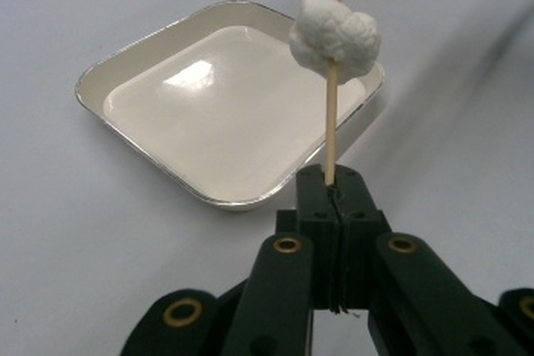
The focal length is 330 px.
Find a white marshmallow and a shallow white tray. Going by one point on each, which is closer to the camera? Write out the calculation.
White marshmallow: pixel (333, 32), depth ≈ 9.5 cm
Shallow white tray: pixel (205, 92), depth ≈ 22.0 cm
Depths: 9.5 < 22.0
Closer: white marshmallow
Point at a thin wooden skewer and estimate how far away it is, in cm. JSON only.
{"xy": [333, 66], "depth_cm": 10.4}
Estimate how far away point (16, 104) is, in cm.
21.0
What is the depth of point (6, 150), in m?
0.188
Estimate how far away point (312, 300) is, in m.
0.064
